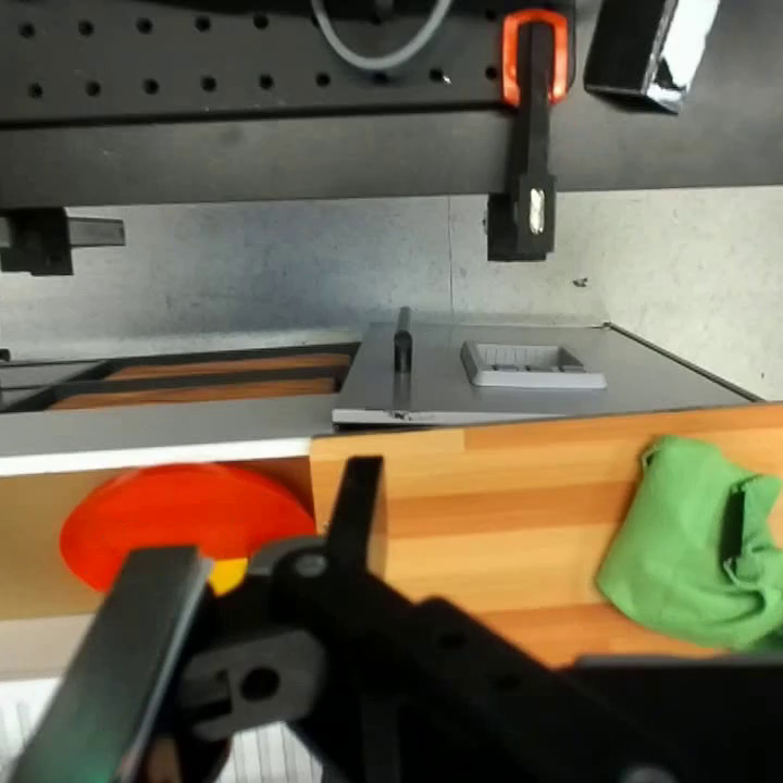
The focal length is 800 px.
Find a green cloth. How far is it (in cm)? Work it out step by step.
Location: (699, 578)
Endpoints: (697, 643), (764, 475)
Size in pixels = √((764 - 697)² + (643 - 475)²) = 181 px
True size ≈ 12.9 cm
Distance = focal length · true size / size in pixels = 800 · 12.9 / 181 = 57.0 cm
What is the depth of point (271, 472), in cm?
59.7
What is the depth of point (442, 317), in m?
1.12
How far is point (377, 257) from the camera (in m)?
1.09
